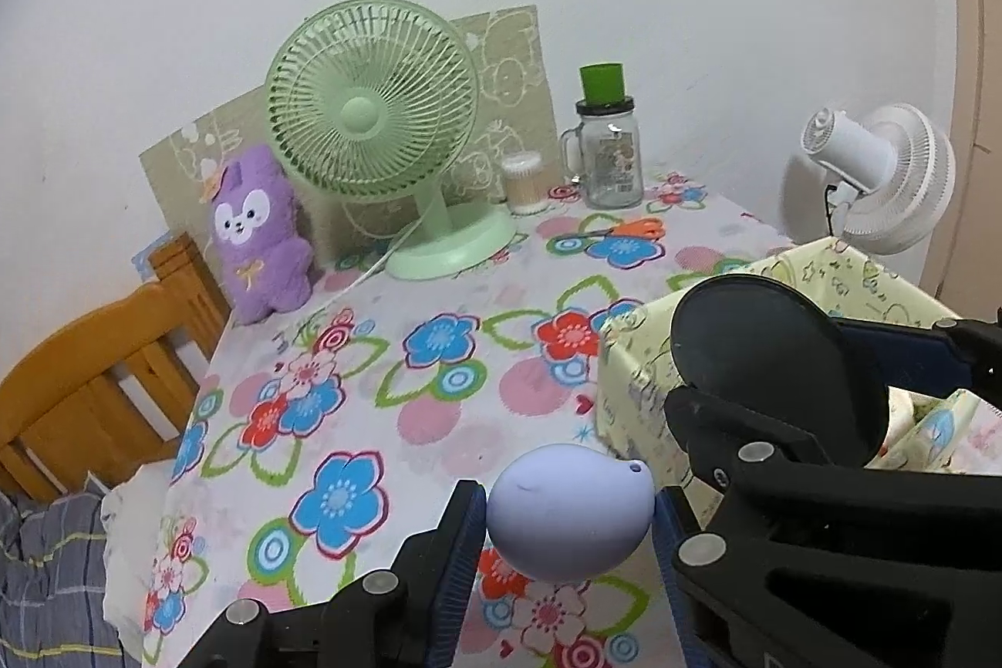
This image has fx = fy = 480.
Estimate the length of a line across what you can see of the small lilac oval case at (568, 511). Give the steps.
Physical size ≈ 3.6 cm
Endpoints: (551, 582), (585, 447)
Apparent size = √((585 − 551)² + (582 − 447)²) = 139 px
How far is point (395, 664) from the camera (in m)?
0.060
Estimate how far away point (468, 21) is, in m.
0.491
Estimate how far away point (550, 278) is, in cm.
48.1
